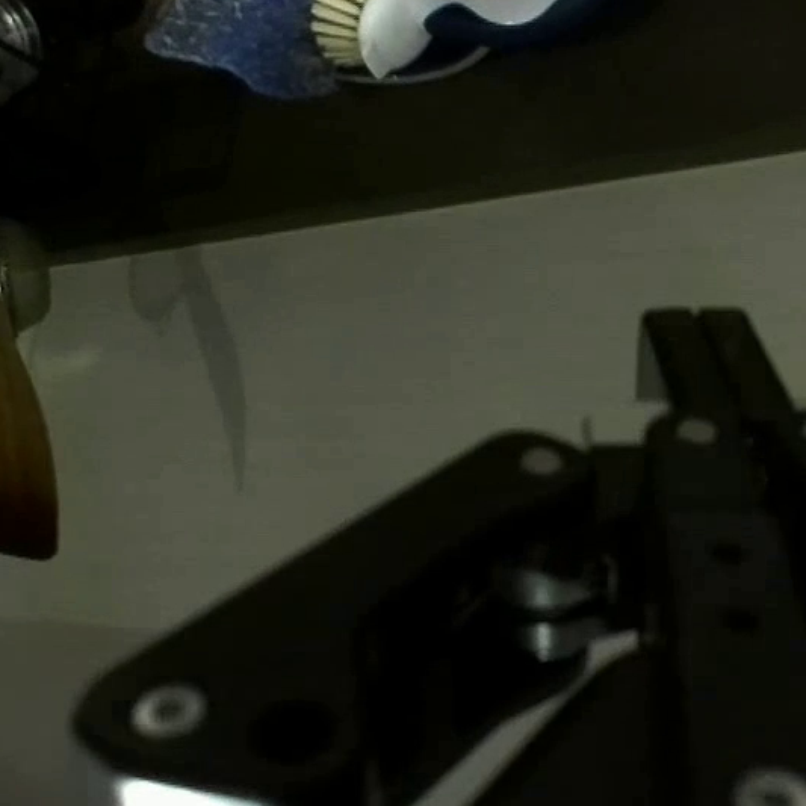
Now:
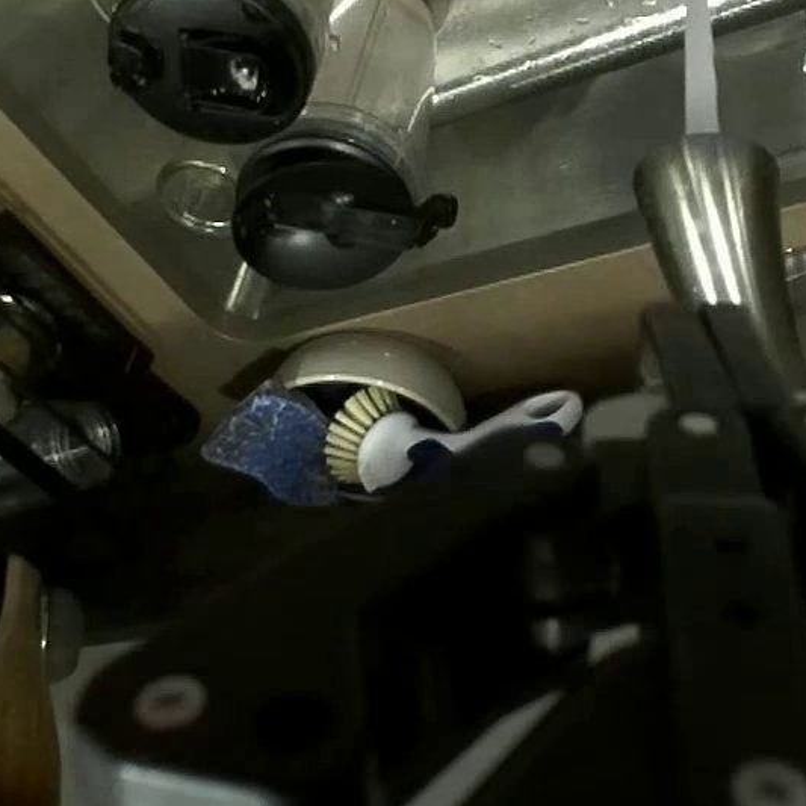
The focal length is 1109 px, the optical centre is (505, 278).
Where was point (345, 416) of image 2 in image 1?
out of view
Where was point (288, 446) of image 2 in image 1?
[262, 25]
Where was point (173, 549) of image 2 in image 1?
[144, 151]
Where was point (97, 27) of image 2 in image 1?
out of view
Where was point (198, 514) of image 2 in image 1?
[167, 107]
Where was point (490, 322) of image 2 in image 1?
out of view
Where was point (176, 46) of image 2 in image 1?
out of view
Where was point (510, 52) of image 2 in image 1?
out of view
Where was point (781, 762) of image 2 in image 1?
on the gripper
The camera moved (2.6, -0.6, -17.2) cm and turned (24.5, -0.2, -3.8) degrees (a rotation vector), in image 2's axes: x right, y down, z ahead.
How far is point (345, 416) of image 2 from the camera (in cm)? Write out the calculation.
In image 1: out of view, so can't triangulate
Depth by eye: about 67.2 cm
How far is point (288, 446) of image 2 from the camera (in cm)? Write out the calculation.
In image 1: (262, 25)
Lens distortion: small
Corrected for the turn = (262, 25) rotated by (-24.5, 0.2, 3.8) degrees = (269, 491)
Shift in y = 491 - 446 = 45 px
Pixels from centre = 491 - 278 = 213 px
Depth = (focal length * move down - pixels from centre * move ahead) / shift = (1109 * (-0.6) - 213 * (-17.2)) / 45 = (-665.4 - (-3663.6)) / 45 = 2998.2 / 45 = 66.6 cm
